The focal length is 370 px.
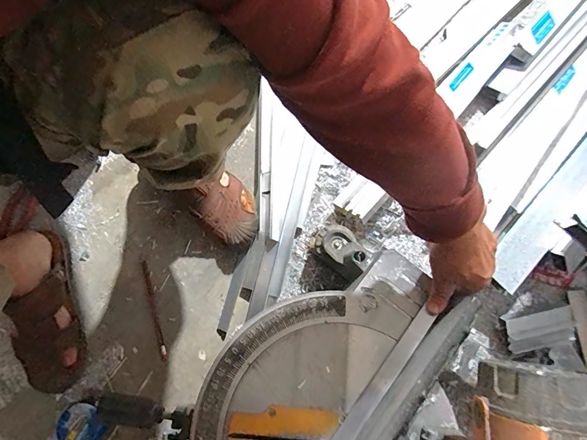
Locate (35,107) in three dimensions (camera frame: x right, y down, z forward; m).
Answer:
(-0.193, -0.084, 0.260)

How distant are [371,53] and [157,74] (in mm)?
133

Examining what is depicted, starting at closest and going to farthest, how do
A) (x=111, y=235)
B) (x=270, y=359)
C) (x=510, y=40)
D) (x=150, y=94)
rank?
1. (x=150, y=94)
2. (x=270, y=359)
3. (x=111, y=235)
4. (x=510, y=40)

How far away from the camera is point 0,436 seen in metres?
0.56

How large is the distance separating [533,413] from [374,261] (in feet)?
0.84

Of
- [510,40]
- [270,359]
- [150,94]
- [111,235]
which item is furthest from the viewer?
[510,40]

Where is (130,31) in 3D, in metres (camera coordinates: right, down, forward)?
(-0.086, -0.099, 0.187)

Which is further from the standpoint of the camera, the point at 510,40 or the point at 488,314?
the point at 510,40

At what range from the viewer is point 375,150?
0.29 meters

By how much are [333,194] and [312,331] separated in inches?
10.97

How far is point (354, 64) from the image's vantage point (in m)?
0.23

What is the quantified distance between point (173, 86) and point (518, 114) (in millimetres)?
685

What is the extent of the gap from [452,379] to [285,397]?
0.804 ft

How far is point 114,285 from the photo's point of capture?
24.72 inches

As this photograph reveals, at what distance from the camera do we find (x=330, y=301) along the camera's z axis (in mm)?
503

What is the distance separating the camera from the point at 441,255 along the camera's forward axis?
0.43 m

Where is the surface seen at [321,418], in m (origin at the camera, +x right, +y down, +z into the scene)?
(0.034, 0.251, 0.469)

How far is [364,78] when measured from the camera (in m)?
0.24

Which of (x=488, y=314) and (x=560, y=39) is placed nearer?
(x=488, y=314)

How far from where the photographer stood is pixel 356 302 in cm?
50.3

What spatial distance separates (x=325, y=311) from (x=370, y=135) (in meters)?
0.29

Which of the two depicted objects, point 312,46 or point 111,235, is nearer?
point 312,46

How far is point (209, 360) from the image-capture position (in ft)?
1.98
